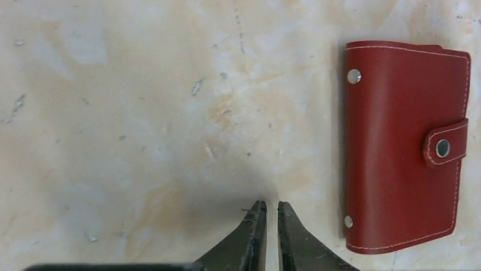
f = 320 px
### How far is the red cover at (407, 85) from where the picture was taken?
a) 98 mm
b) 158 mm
b

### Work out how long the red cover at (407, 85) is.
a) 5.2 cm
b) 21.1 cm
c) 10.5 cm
c

